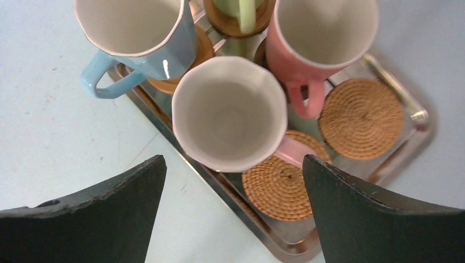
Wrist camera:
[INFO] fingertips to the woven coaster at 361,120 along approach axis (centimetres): 11
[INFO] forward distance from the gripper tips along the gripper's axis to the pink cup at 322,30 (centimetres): 12
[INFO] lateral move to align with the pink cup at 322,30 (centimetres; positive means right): 8
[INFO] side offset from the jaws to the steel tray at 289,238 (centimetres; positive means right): 7
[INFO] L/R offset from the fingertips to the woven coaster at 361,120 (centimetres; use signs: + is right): 15
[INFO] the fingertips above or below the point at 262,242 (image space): above
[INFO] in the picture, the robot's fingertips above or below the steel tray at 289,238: above
